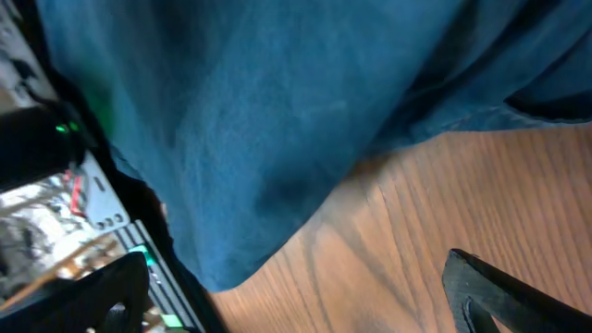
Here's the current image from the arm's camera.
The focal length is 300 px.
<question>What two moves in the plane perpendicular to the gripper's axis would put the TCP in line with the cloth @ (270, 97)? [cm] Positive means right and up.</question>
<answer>-0.8, 4.9</answer>
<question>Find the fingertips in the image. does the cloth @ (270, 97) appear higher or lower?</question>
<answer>higher</answer>
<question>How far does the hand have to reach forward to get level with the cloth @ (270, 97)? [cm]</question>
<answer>3.5</answer>
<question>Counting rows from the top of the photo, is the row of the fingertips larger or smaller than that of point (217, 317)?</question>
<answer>smaller</answer>
